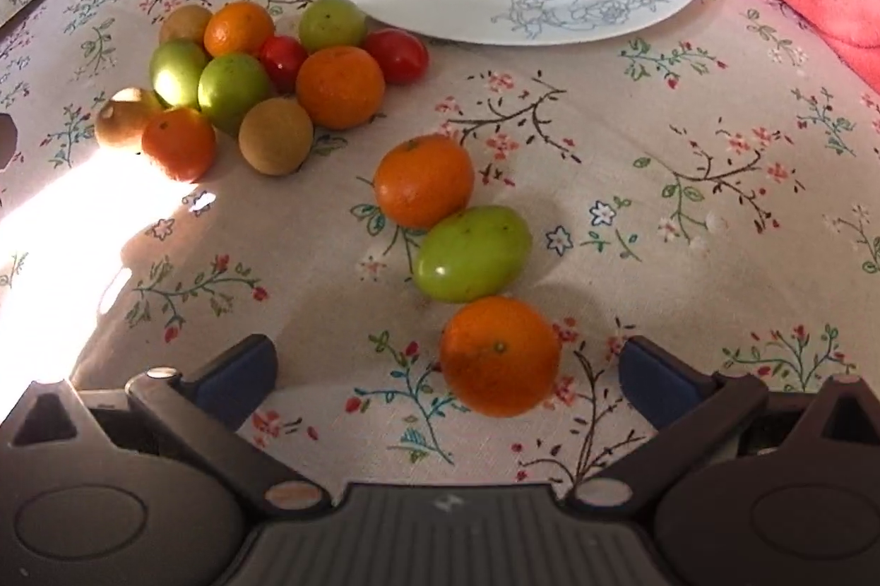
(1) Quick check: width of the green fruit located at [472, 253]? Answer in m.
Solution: 0.025 m.
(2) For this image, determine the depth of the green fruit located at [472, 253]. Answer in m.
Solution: 0.146 m.
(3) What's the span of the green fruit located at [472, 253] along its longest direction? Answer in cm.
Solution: 3.6 cm.
